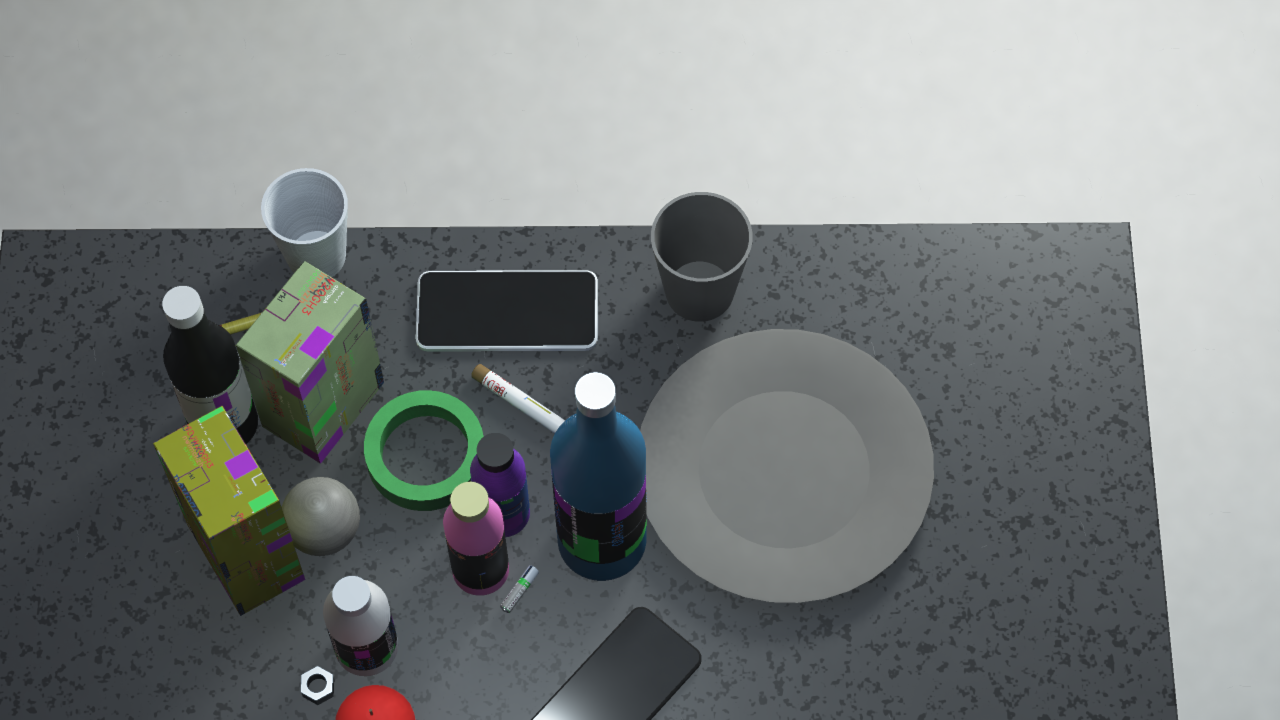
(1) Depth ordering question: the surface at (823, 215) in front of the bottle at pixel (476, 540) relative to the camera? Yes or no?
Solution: no
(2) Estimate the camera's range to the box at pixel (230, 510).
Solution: about 2.08 m
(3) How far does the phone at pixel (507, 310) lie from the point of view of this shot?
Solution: about 2.34 m
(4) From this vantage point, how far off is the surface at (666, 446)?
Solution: about 2.28 m
